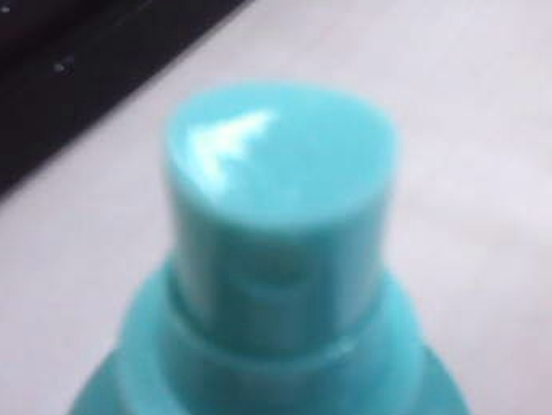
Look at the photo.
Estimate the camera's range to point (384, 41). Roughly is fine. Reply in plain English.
Depth: 285 mm.
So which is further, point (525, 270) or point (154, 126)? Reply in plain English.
It's point (154, 126).
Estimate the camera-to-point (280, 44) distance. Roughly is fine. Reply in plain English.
I'd say 283 mm.
